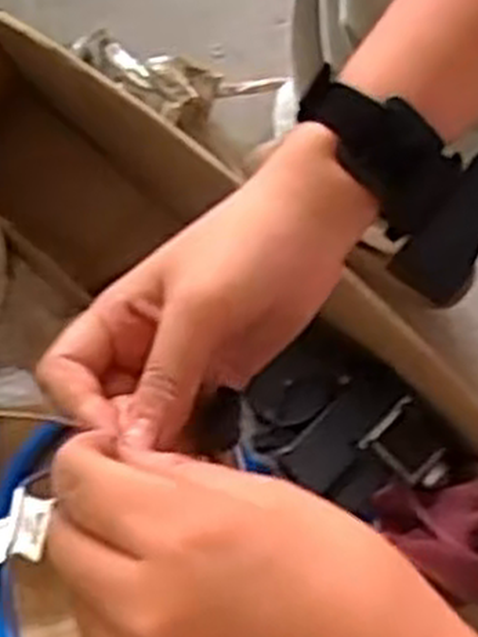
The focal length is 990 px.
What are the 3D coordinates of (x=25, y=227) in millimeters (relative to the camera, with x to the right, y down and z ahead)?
(-196, -84, 906)

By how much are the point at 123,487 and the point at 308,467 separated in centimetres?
51.2

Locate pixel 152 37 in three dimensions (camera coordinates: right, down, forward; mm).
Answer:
(-87, -281, 967)

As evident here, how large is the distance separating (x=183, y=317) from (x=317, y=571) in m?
0.109

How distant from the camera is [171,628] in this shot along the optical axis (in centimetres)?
26.1

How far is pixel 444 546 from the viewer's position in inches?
28.08

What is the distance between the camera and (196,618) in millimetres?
260

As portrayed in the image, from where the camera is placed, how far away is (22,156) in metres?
0.864

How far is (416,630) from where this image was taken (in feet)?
0.891

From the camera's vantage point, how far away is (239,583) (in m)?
0.263

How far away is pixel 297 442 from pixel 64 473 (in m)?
0.513

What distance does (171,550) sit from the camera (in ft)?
0.870

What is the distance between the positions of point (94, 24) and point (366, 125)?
2.134ft

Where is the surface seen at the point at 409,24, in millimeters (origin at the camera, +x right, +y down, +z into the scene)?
(70, -120, 393)

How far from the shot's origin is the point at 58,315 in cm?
89.0

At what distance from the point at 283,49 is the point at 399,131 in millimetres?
613

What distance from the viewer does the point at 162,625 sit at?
0.263m
